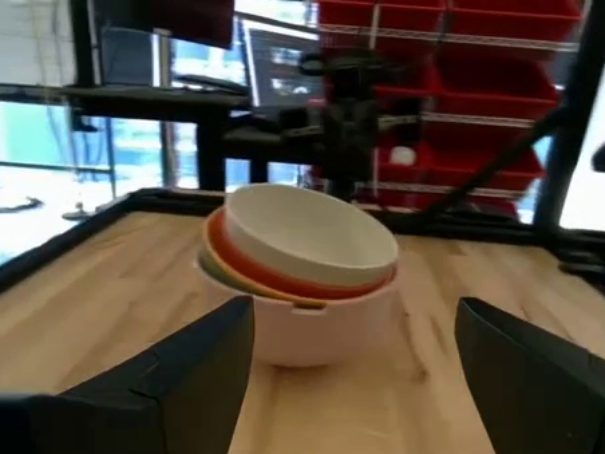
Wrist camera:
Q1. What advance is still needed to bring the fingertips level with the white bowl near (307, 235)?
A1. 29.6 cm.

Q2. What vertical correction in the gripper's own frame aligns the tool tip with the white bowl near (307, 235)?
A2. 7.6 cm down.

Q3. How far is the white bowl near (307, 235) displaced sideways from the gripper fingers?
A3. 1.7 cm left.

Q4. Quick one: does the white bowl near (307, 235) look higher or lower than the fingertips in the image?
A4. Higher.

